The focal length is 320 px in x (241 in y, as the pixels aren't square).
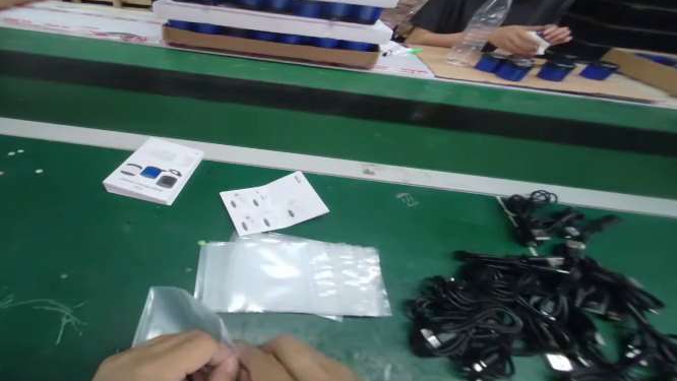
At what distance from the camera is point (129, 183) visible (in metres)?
0.299

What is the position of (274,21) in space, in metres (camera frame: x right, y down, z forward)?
(-0.130, -0.484, 0.618)

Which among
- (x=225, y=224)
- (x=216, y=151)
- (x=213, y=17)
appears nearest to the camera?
(x=225, y=224)

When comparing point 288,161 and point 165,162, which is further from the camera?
point 288,161

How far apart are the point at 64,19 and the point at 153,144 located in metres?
0.710

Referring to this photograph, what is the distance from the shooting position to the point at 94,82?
48.0 centimetres

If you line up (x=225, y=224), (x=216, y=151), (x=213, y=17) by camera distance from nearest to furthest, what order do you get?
(x=225, y=224)
(x=216, y=151)
(x=213, y=17)

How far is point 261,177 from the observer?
0.379 m

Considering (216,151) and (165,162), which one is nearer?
(165,162)

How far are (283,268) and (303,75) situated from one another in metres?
0.528

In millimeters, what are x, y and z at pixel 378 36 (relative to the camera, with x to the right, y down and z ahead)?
(92, -456, 698)

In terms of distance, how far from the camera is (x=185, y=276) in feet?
0.907

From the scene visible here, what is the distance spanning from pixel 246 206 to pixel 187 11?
61.9 centimetres

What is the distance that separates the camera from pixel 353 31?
0.674 m

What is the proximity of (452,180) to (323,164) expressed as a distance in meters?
0.175

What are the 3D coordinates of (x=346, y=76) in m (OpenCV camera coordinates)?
(0.019, -0.329, 0.682)

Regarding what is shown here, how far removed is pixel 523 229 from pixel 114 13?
3.668ft

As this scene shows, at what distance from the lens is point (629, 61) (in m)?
1.118

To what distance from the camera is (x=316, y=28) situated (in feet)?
2.106

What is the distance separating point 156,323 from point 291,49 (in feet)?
2.331

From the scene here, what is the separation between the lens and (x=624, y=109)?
2.801 feet

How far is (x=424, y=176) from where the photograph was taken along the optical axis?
1.548ft
